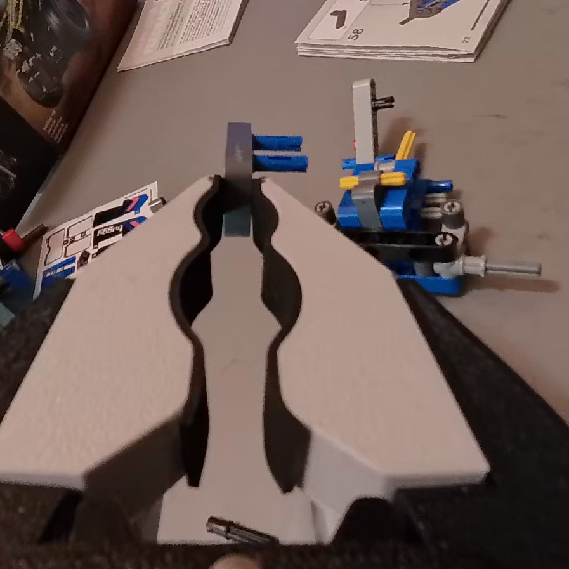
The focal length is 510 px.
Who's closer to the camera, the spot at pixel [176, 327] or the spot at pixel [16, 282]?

Pretty sure it's the spot at pixel [176, 327].

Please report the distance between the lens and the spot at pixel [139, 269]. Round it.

That's 10 centimetres.

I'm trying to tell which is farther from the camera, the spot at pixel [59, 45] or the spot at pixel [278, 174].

That's the spot at pixel [59, 45].

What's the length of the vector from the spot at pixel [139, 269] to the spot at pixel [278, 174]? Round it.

~17 centimetres

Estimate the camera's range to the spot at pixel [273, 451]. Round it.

I'd say 8 centimetres.

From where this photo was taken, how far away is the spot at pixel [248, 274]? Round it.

It's roughly 23 centimetres from the lens.

